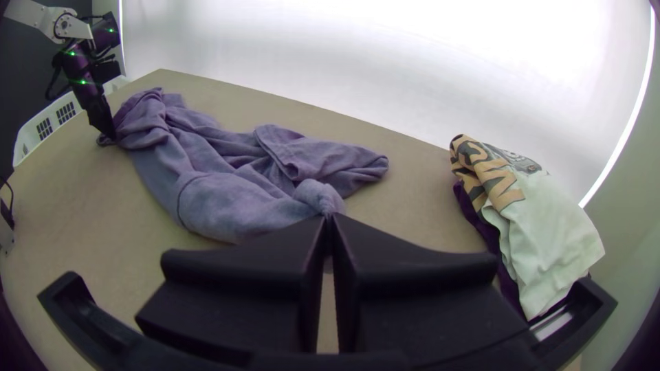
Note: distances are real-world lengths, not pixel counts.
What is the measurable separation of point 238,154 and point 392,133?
290mm

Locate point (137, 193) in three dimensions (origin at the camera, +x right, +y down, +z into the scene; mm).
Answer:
(-270, 50, 245)

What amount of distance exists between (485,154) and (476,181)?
0.134 feet

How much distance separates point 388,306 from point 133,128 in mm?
416

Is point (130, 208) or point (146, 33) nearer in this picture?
point (130, 208)

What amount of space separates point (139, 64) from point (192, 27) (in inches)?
17.14

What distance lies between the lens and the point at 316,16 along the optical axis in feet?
1.45

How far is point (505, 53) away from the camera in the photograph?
0.35 metres

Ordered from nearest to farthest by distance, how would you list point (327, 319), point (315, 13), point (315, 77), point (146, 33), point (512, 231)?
point (327, 319)
point (512, 231)
point (315, 13)
point (315, 77)
point (146, 33)

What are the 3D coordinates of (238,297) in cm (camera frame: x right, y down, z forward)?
(-1.7, 2.6, 3.7)

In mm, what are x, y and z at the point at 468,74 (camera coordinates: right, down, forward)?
(284, -171, 406)

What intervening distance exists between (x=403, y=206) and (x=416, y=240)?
5.6 centimetres

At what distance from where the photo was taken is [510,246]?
0.21 metres

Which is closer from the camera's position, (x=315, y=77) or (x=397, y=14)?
(x=397, y=14)

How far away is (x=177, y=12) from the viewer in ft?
1.71

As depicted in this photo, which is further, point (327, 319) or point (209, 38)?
point (209, 38)

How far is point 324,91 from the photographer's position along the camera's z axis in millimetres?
537

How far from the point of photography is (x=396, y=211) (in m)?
0.30

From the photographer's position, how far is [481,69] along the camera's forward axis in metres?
0.39

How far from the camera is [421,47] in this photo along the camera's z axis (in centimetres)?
41.4

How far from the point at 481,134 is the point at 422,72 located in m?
0.20

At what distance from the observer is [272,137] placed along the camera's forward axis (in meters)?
0.31

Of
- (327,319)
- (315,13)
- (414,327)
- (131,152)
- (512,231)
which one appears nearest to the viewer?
(414,327)
